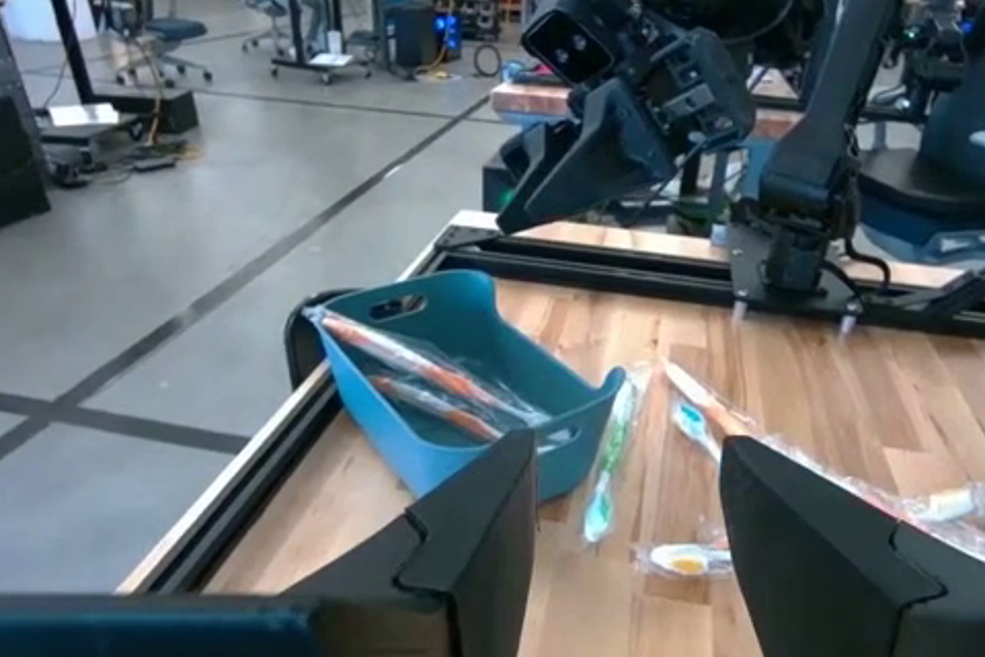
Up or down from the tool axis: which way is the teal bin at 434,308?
down
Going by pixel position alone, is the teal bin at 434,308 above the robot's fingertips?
yes
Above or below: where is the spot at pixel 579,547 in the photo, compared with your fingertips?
below
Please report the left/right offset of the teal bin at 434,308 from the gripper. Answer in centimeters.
left by 12.2 cm
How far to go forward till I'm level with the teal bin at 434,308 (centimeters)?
41.2 cm
